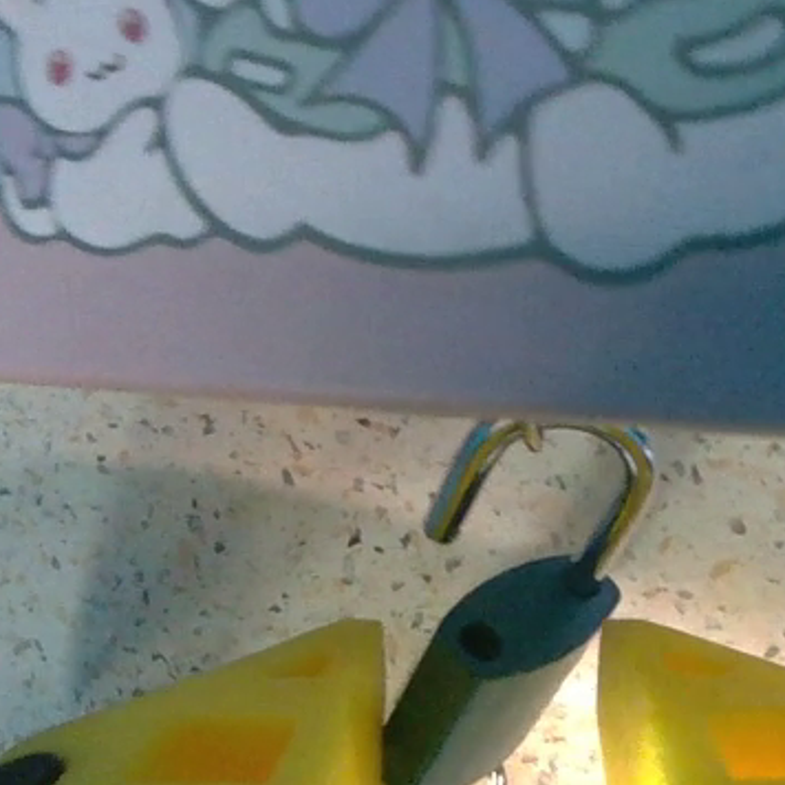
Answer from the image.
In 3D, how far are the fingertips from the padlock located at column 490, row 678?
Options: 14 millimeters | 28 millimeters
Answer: 14 millimeters
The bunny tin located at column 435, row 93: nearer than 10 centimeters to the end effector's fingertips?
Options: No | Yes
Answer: Yes
